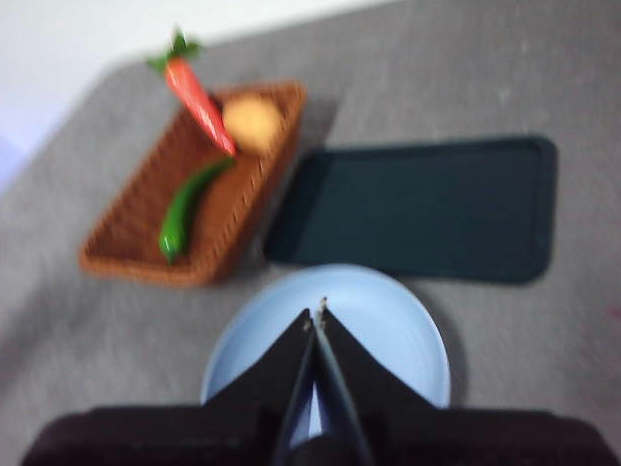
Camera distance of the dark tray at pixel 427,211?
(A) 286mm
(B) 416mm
(B)
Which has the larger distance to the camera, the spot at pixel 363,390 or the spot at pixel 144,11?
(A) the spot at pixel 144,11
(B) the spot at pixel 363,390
(A)
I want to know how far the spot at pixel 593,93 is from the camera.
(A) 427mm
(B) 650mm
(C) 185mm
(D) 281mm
(A)
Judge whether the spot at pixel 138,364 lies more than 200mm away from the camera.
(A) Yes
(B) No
(A)
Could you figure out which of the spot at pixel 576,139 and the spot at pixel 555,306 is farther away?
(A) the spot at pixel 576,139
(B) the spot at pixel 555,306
(A)
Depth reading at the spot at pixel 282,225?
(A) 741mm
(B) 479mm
(B)
